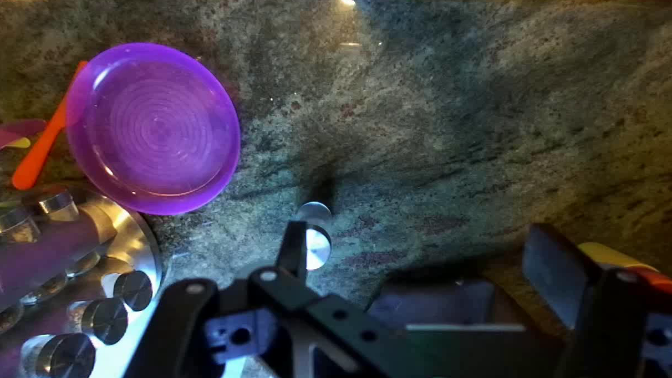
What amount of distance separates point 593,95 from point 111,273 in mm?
564

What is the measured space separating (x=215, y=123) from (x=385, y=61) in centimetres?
19.9

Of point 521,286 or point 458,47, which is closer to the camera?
point 458,47

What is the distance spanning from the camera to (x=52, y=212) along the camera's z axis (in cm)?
39.9

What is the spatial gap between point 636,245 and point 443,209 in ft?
0.810

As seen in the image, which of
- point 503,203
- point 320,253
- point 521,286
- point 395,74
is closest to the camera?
point 320,253

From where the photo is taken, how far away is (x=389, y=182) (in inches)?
18.86

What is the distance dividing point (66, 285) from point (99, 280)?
0.034 metres

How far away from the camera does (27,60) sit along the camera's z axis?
1.444 feet

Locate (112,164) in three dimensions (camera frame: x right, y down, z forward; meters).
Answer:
(-0.257, -0.028, 0.469)

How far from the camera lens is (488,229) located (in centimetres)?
49.6

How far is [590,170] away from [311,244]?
0.338m

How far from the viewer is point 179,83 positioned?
0.441 meters

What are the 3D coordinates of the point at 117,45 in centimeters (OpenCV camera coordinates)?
(-22.4, -14.7, 42.1)

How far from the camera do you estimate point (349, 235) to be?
499 millimetres

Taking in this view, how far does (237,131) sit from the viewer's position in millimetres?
450

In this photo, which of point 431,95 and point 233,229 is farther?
point 233,229

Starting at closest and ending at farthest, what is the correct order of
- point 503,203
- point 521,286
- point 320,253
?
point 320,253
point 503,203
point 521,286

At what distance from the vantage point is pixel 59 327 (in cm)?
35.3

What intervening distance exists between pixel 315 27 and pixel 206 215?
25.0cm

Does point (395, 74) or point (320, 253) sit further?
point (395, 74)

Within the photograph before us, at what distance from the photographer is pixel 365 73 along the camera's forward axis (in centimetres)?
44.2

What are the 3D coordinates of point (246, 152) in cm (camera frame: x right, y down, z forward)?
(-10.3, -4.2, 46.9)
